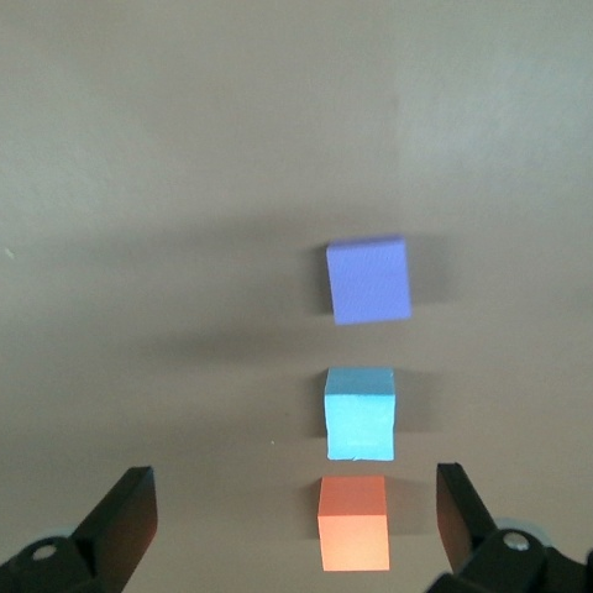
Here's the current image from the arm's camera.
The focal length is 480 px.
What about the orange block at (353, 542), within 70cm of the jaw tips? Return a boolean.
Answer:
true
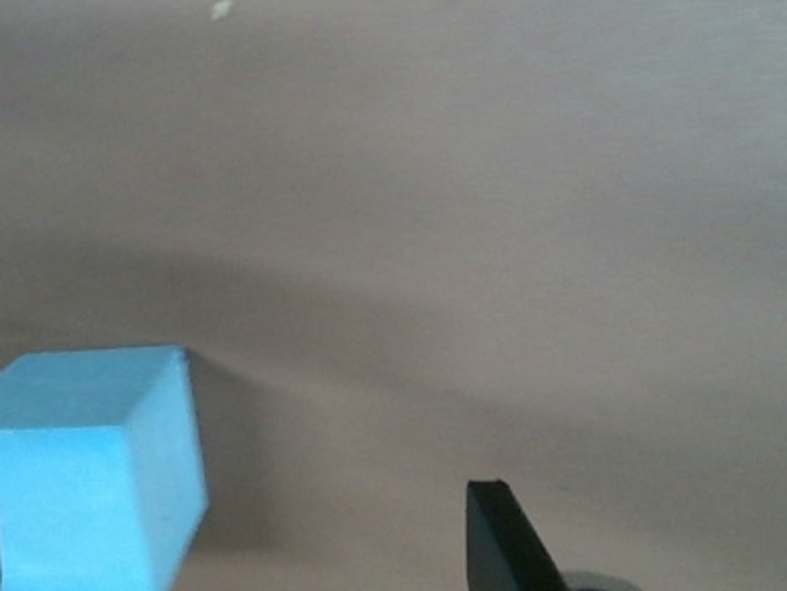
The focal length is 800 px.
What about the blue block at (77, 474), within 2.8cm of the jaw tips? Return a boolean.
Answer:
false
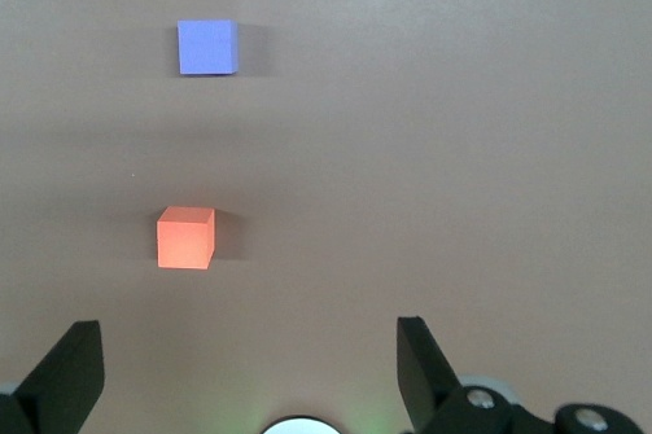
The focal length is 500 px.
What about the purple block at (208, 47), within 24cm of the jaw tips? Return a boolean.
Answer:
false
